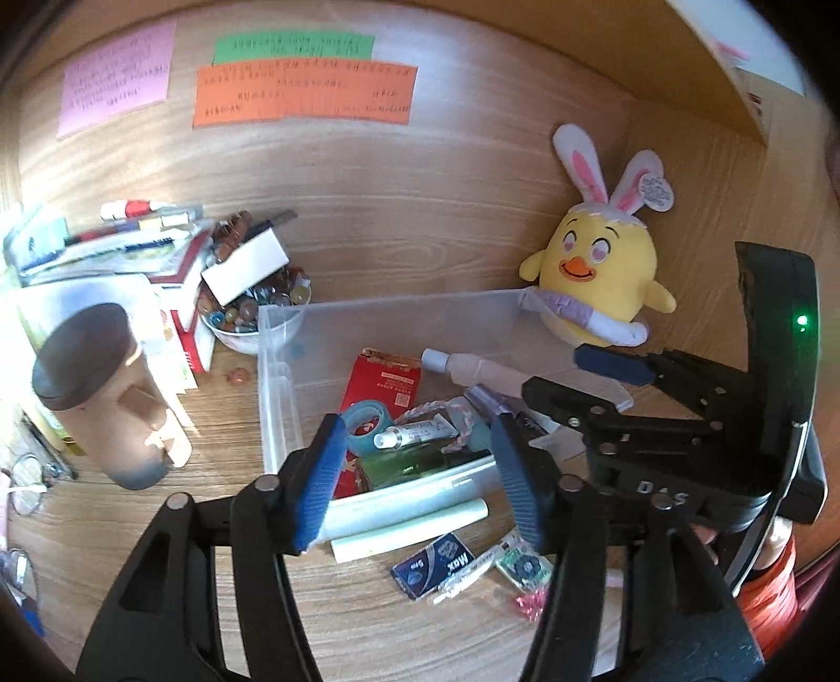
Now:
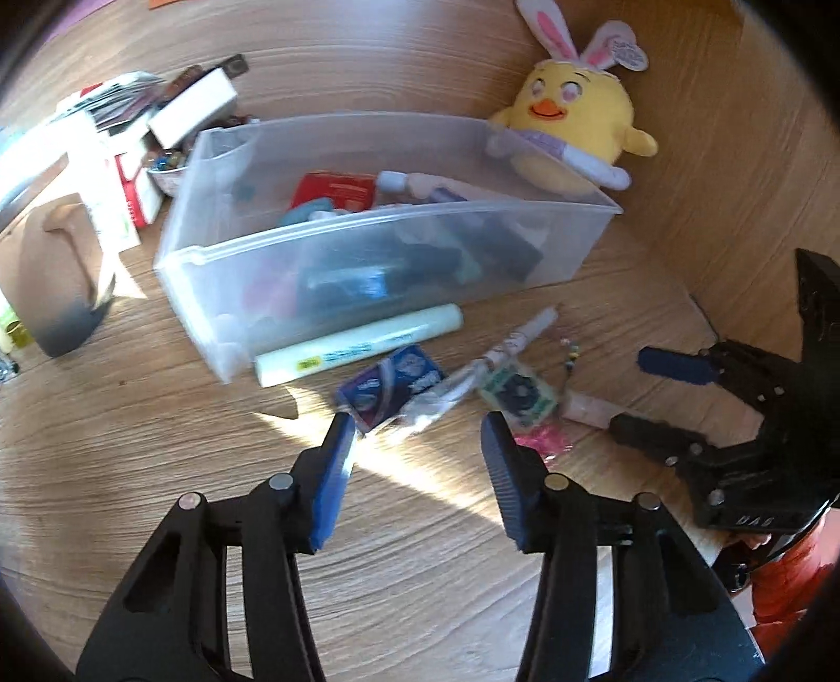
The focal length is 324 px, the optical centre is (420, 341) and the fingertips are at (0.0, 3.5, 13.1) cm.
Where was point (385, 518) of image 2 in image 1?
[424, 649]
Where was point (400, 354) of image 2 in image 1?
[440, 541]
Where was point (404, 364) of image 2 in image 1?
[443, 549]
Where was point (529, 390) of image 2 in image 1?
[533, 565]
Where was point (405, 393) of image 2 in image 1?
[443, 571]
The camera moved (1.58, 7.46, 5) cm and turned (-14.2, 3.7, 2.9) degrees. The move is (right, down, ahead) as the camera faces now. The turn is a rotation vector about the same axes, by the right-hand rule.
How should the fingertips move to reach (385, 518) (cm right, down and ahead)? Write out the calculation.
In image 1: (424, 649)
Lens distortion: too large to triangulate
Depth by eye ≈ 11.7 cm
Right of the camera ≈ -1.4 cm
Down from the camera ≈ 7.2 cm
From the fingertips = (right, down, depth) - fingertips = (-1.4, 7.2, 11.7) - (0.0, 3.5, 13.1) = (-1.4, 3.7, -1.4) cm
Would closing now pinch that exact spot? no
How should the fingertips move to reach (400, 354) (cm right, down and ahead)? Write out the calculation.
In image 1: (440, 541)
Lens distortion: too large to triangulate
Depth by eye ≈ 15.8 cm
Right of the camera = (x - centre x) · depth / focal length = (400 - 420) · 15.8 / 324 = -1.0 cm
Down from the camera = (y - centre y) · depth / focal length = (354 - 341) · 15.8 / 324 = 0.6 cm
From the fingertips = (right, down, depth) - fingertips = (-1.0, 0.6, 15.8) - (0.0, 3.5, 13.1) = (-1.0, -2.9, 2.7) cm
Would closing now pinch that exact spot? no
